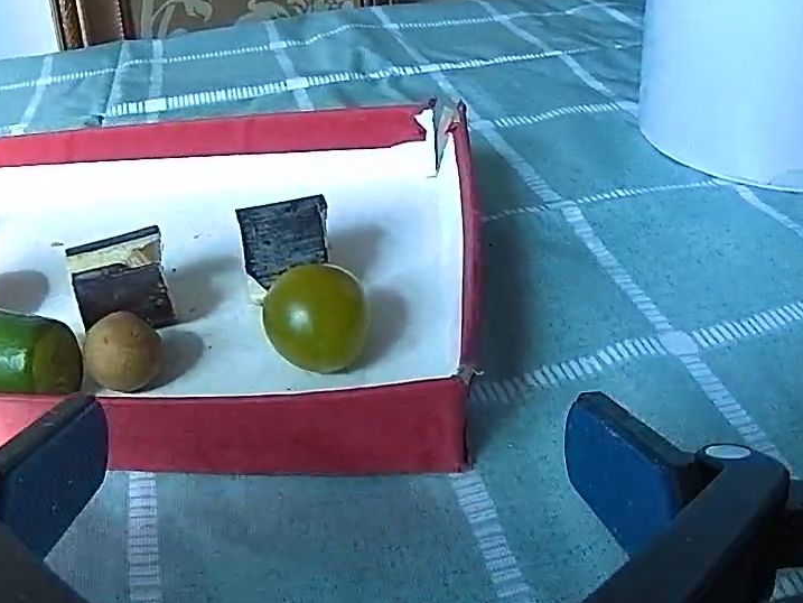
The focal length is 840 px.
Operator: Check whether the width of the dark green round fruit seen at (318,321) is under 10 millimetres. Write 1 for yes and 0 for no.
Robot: 0
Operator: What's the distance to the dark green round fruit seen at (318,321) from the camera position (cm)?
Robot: 25.6 centimetres
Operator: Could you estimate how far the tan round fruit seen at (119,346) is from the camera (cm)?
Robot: 25.8 centimetres
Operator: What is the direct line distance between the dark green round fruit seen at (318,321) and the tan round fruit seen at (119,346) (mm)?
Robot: 64 millimetres
